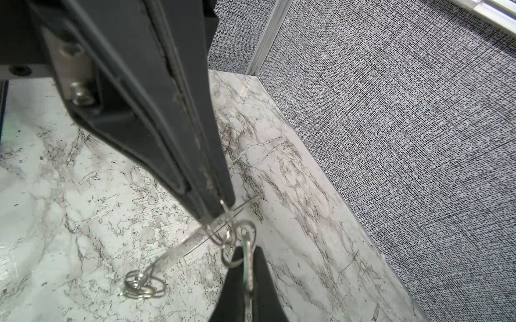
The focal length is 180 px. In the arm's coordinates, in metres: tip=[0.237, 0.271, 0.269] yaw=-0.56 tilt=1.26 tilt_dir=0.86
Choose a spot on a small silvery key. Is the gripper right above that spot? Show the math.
Small silvery key: pixel (246, 255)
Going straight down, the gripper lands at: (172, 308)
Offset right in the picture ≈ -0.006 m (measured in the arm's xy plane; from this camera angle, the point appears right of the landing spot)
Offset up in the picture ≈ -0.002 m
Picture right, in the arm's axes = (cos(yaw), sin(yaw)) = (cos(-0.56), sin(-0.56)) = (0.847, -0.531)
Picture up, in the arm's axes = (-sin(yaw), cos(yaw)) = (0.531, 0.847)
Move = offset right × picture right + offset up × picture up = -0.006 × (0.847, -0.531) + (-0.002) × (0.531, 0.847) = (-0.006, 0.001) m
Target = tip + move = (0.237, 0.271) + (-0.006, 0.001) = (0.231, 0.272) m
Distance to move = √((-0.006)² + 0.001²) = 0.006 m
Lined up (within 0.02 m)? 0.006 < 0.02, so yes
